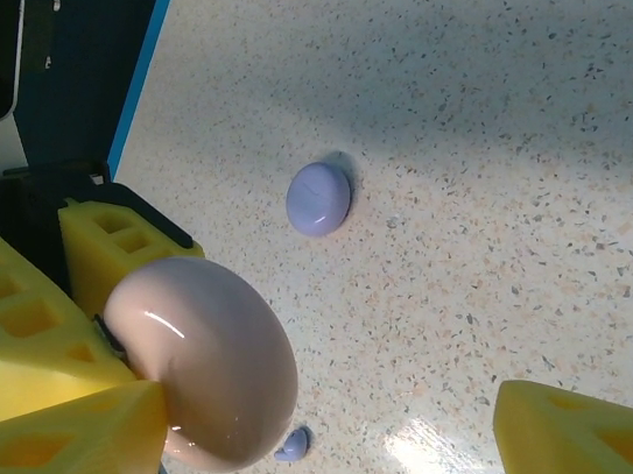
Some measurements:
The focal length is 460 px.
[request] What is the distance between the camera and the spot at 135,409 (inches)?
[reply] 3 in.
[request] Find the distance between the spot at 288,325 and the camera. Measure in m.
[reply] 0.32 m.
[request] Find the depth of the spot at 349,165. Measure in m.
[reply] 0.30 m.
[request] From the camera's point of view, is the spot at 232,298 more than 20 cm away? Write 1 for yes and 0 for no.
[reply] 0
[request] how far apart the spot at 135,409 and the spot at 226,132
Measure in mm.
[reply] 365 mm.
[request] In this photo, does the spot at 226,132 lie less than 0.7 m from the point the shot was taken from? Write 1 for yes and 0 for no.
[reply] 1
